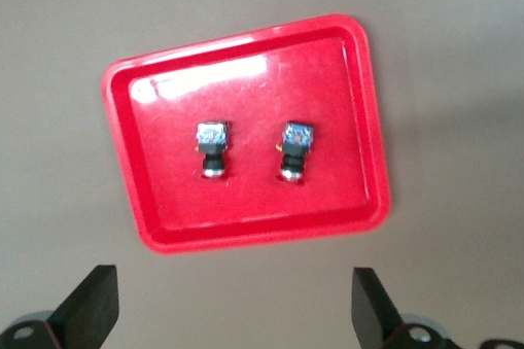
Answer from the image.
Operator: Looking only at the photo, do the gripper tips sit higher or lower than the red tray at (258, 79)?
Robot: Lower.
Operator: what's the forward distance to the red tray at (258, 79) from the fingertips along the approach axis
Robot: 35.2 cm.
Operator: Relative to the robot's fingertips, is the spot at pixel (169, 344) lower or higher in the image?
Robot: Lower.
